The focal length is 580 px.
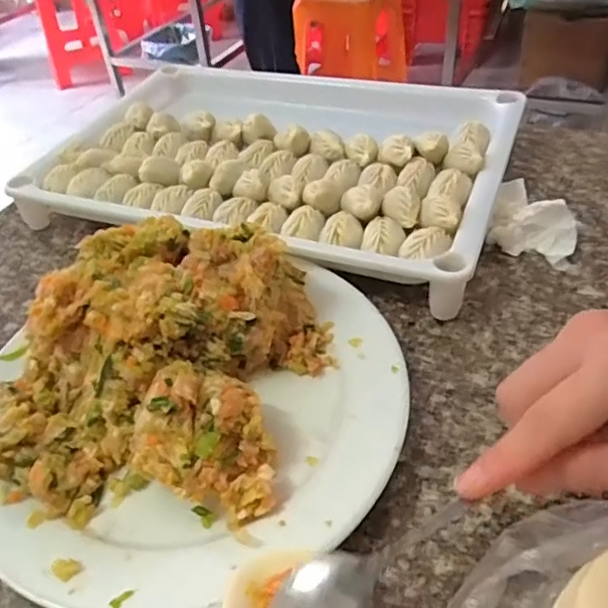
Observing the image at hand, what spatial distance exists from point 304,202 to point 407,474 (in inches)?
8.39

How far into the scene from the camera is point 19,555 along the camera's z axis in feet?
0.886

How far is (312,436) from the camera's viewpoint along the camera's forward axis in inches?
12.53

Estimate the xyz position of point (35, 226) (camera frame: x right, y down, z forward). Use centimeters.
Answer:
(-23.5, -6.8, 50.6)

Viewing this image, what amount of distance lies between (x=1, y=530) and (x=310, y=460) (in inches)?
6.10

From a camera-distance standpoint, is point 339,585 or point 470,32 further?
point 470,32

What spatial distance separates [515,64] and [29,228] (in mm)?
2266

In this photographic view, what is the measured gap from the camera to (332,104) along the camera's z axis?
0.583 meters

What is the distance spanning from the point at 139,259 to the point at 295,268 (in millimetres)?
106

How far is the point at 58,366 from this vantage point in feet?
1.119

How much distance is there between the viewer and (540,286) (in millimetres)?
405

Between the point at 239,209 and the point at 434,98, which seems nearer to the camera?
the point at 239,209

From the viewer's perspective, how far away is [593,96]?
1.713 meters

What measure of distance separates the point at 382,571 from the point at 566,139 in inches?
17.04

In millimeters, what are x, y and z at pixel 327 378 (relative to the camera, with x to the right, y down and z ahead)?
(14, 44, 346)

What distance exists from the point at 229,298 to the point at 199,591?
0.145 m

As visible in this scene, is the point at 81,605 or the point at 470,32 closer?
the point at 81,605

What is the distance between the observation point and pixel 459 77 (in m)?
2.400

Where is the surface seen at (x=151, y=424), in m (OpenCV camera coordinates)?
(-0.076, 0.060, 0.290)

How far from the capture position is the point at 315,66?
2.288 meters

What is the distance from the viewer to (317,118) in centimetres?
60.1

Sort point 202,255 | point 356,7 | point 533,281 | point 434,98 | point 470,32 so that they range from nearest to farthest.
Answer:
point 202,255 < point 533,281 < point 434,98 < point 356,7 < point 470,32

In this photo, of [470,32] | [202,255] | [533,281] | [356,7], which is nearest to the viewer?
[202,255]
